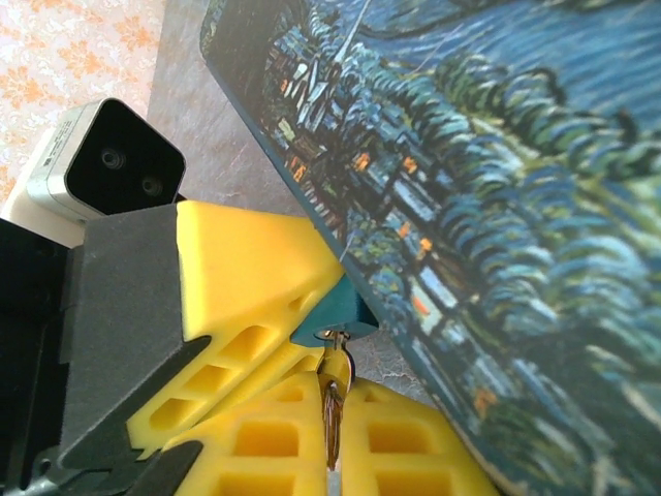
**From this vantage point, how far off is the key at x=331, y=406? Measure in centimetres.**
~8.3 centimetres

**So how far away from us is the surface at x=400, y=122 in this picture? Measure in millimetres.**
~64 millimetres

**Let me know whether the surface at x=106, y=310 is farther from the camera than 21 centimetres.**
no

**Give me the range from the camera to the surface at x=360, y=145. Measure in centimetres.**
~7.2 centimetres

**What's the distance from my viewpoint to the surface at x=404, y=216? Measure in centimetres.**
~6.1 centimetres

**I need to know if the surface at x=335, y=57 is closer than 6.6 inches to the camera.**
yes

